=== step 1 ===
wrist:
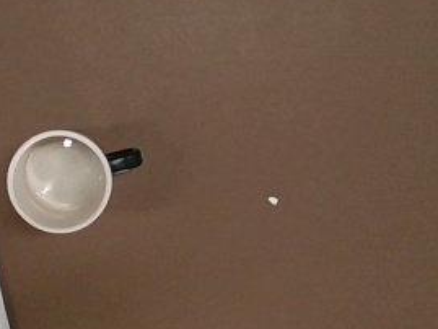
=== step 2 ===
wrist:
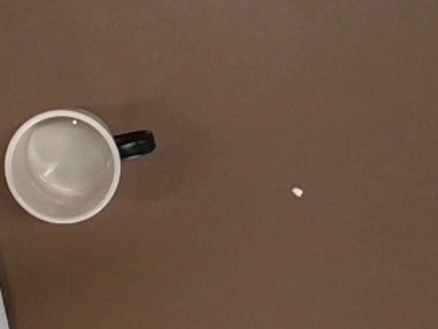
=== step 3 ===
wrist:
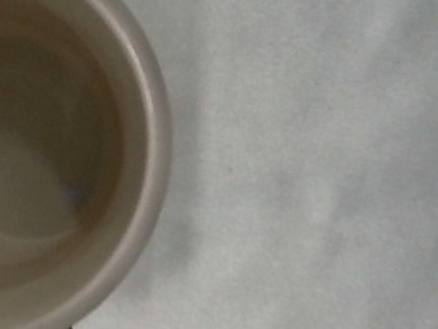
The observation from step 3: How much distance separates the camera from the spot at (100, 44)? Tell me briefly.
Seen from the camera, the spot at (100, 44) lies at a depth of 0.16 m.
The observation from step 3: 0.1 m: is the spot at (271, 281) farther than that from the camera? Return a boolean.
true
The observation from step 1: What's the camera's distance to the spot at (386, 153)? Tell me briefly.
The depth of the spot at (386, 153) is 0.70 m.
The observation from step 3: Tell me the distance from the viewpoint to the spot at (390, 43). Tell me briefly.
The spot at (390, 43) lies at roughly 0.25 m from the camera.
